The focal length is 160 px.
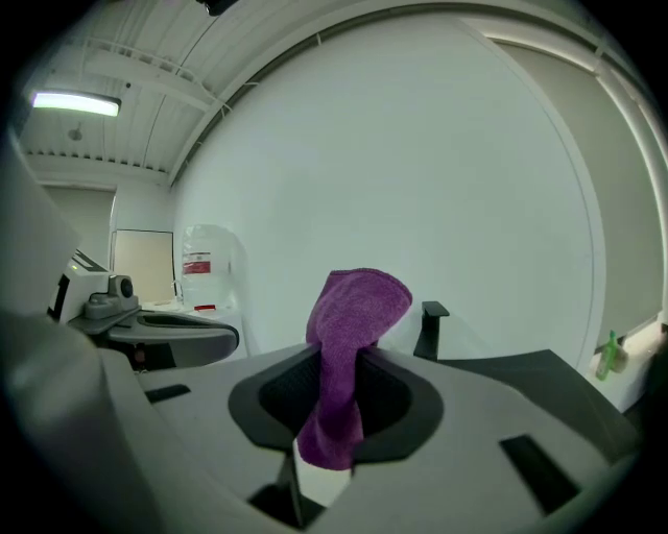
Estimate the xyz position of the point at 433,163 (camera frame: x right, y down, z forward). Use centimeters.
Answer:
(31.3, -33.0, 40.3)

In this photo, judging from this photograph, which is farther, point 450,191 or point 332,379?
point 450,191

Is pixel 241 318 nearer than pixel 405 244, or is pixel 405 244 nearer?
pixel 405 244

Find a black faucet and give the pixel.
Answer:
[432, 325]

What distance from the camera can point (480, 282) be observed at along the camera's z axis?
14.25 inches

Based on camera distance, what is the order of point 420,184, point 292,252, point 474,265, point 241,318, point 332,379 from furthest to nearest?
point 241,318 → point 292,252 → point 420,184 → point 474,265 → point 332,379

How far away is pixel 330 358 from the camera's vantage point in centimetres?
8.9

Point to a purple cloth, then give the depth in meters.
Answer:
(352, 338), 0.089 meters

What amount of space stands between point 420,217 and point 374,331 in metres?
0.46

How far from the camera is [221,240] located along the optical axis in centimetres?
79.6

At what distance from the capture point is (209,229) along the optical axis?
29.16 inches

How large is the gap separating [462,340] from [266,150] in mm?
1240

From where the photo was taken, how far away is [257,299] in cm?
77.1

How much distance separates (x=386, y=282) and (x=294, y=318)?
63.1 cm

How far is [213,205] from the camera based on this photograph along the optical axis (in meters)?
1.02

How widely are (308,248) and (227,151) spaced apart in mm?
1226

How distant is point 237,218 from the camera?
847mm

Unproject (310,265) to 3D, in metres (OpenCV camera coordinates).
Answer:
(-0.099, -0.004, 0.612)

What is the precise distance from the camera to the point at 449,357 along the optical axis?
0.40 meters
